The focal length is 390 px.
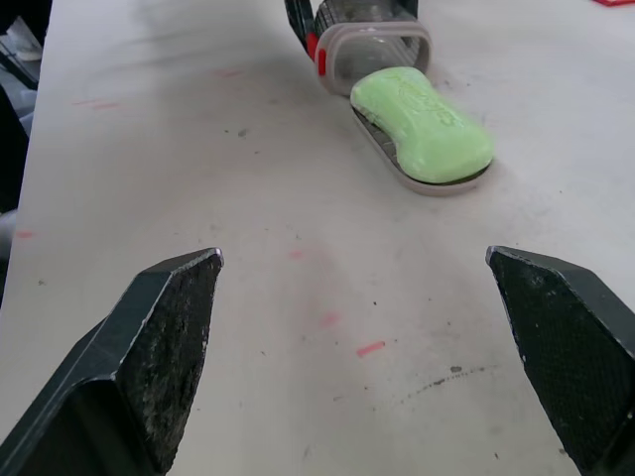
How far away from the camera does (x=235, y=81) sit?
28.8cm

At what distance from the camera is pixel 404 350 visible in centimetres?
14.3

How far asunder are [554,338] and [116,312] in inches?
3.25

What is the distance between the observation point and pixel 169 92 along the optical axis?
0.28m

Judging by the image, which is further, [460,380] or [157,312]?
[460,380]

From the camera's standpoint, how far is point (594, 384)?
0.211 feet

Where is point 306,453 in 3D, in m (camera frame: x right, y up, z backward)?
(-0.004, -0.068, -0.119)

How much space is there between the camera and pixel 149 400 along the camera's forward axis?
0.06 metres

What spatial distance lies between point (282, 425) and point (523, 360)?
0.254 ft

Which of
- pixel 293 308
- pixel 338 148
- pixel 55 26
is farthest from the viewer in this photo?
pixel 55 26

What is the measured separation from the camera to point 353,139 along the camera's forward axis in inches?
9.29

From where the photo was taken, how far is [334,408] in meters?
0.13

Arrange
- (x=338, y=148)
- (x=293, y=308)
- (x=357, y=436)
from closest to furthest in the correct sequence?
1. (x=357, y=436)
2. (x=293, y=308)
3. (x=338, y=148)

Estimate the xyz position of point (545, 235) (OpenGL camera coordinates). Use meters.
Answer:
(0.105, 0.001, -0.175)

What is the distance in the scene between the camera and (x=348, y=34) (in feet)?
0.78

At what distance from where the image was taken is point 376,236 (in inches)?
7.09

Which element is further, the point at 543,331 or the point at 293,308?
the point at 293,308

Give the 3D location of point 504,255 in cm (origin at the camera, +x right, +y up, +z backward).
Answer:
(4.7, -0.4, -9.5)

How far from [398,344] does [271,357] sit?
0.05 metres

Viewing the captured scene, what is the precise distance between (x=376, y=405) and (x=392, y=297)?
0.04 metres

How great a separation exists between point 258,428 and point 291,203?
0.11 m

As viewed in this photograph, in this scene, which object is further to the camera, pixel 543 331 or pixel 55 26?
pixel 55 26

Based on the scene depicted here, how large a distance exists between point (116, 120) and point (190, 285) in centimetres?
23.1
